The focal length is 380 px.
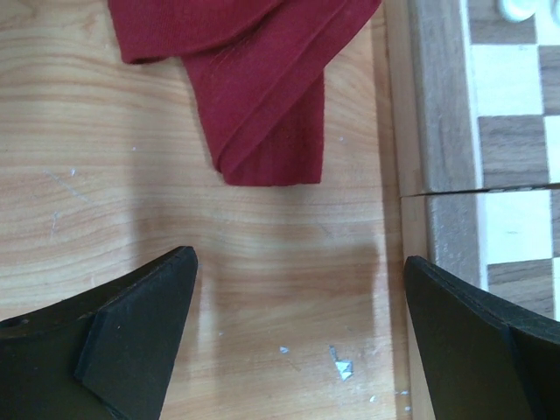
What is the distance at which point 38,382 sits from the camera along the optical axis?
6.4 cm

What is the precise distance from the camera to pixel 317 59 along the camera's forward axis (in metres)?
0.137

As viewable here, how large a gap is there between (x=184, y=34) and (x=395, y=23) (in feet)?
0.293

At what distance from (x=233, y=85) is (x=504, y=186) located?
4.47 inches

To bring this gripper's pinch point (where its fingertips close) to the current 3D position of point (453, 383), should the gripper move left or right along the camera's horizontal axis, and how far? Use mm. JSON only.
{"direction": "right", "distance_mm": 39}

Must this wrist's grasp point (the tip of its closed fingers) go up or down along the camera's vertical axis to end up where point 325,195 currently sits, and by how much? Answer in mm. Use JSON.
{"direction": "up", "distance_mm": 26}

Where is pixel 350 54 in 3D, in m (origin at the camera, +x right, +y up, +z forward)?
(0.032, 0.070, 0.169)

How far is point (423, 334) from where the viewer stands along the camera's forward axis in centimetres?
12.2

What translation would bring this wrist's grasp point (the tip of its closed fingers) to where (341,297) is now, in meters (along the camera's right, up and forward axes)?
(0.020, -0.019, 0.019)

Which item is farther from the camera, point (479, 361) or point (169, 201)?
point (169, 201)

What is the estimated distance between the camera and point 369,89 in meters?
0.170

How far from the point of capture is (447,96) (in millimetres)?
145

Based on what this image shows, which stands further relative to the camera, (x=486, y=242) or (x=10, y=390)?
(x=486, y=242)

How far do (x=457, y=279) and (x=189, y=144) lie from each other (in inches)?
4.52

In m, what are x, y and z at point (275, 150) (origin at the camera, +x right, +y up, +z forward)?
(-0.002, 0.025, 0.158)

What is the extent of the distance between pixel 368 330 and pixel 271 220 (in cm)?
6.6

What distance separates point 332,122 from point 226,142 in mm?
51

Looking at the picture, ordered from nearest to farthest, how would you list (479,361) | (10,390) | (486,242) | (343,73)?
(10,390), (479,361), (486,242), (343,73)

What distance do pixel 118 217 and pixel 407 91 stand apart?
129mm

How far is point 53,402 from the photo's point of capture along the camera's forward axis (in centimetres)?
6.9

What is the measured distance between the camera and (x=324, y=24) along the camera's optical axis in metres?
0.127

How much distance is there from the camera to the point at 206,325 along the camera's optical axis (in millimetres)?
161

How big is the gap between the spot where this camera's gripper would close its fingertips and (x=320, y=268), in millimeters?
21

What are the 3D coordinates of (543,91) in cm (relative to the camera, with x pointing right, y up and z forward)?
(11.0, 4.9, 15.0)

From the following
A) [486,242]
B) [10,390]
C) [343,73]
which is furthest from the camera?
[343,73]

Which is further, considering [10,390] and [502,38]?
[502,38]

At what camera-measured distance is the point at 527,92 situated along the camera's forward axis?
0.489 ft
